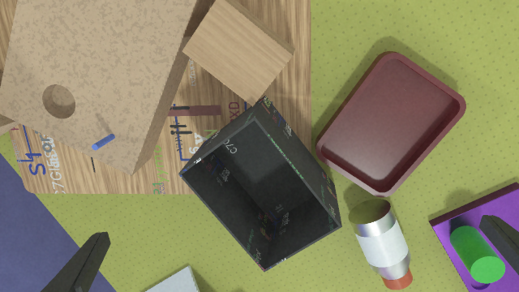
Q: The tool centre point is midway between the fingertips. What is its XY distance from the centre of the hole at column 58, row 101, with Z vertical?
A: 21.9 cm.
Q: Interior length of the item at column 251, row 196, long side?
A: 11.2 cm.
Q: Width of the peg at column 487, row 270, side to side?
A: 2.8 cm.
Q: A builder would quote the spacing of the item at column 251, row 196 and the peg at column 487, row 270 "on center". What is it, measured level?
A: 21.1 cm.
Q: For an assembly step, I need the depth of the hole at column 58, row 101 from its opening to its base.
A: 1.4 cm.
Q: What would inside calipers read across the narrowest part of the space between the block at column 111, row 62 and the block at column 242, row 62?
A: 0.8 cm.
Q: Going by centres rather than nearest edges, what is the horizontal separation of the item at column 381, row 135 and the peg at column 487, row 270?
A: 14.4 cm.
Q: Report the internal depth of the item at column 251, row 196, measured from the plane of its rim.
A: 8.1 cm.
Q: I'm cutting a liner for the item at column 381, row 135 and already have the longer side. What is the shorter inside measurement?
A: 8.0 cm.
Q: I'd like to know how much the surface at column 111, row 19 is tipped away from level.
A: 0 deg.
